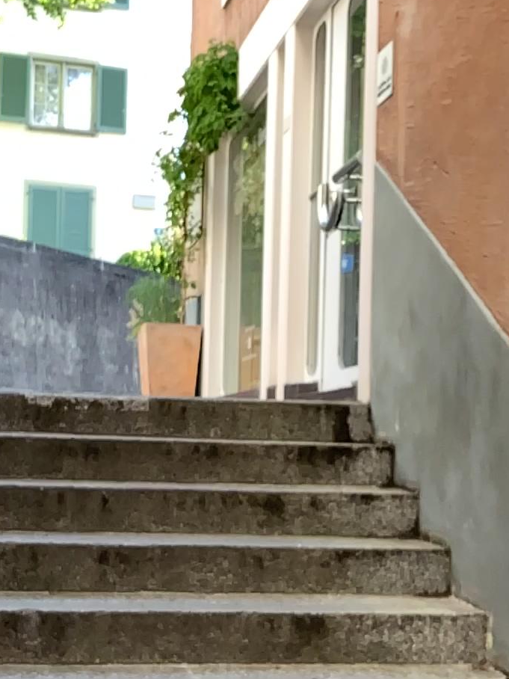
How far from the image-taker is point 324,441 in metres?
4.76

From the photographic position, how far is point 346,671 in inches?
133

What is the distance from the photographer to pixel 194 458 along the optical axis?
4.49 m

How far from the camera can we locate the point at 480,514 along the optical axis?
3758 millimetres

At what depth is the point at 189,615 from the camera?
142 inches

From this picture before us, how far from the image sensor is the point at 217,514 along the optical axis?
13.6 ft

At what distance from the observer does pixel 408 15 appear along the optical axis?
189 inches

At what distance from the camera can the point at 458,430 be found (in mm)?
3981
